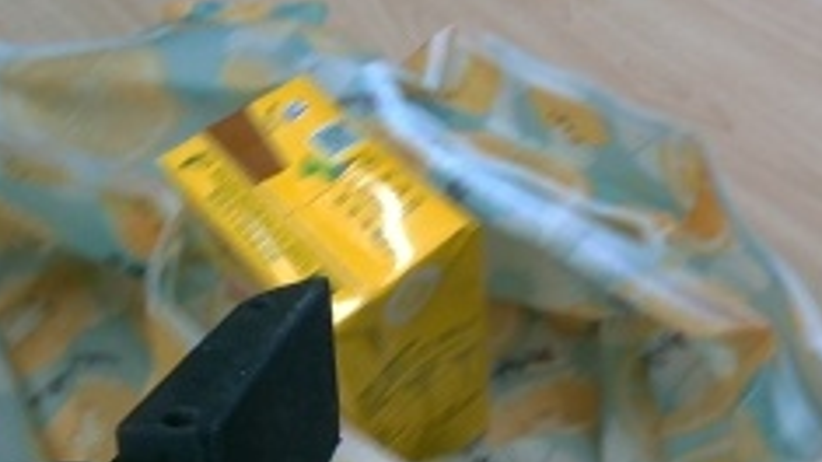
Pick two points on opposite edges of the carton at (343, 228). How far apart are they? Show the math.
Actual size ≈ 10.3 cm
Edge pixels: (252, 105), (484, 417)
Apparent size = √((484 − 252)² + (417 − 105)²) = 389 px
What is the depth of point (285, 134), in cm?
16.7
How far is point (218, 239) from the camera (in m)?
0.16
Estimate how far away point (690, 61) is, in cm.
34.9
